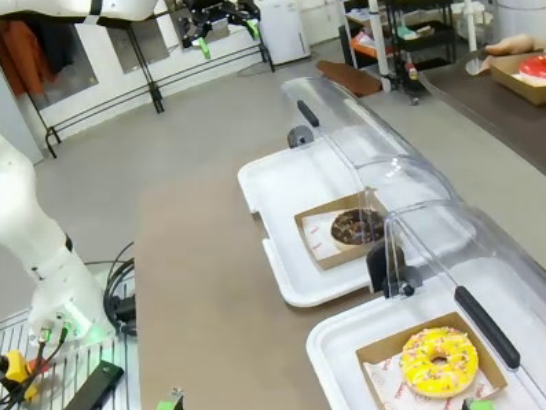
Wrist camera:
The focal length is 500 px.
Input: Could you tell me whether the yellow donut seen at [449, 377] would fit into a gap 5.3cm wide?
Output: no
Input: Checking: how far is the box seen at [436, 409] from my camera right now? Roughly is fine.
Output: Depth: 55cm.
Input: Distance between the box seen at [436, 409] and the yellow donut seen at [449, 377] please
Roughly is fine.
Output: Roughly 4cm in a straight line.
